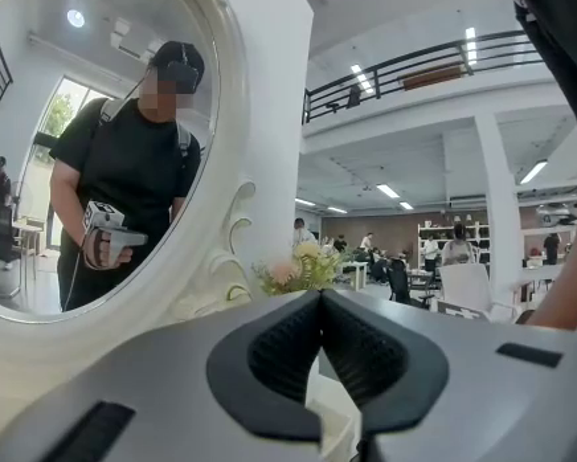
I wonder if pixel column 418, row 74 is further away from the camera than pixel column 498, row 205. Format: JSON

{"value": true}

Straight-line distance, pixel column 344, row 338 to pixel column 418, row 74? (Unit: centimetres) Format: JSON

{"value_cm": 348}

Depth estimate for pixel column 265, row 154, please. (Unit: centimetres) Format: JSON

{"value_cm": 39}

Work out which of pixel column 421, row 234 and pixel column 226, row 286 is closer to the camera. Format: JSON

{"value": "pixel column 226, row 286"}

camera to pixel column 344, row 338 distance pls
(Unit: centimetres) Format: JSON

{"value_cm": 9}

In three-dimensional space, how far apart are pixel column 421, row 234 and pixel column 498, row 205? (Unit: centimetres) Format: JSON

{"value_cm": 385}

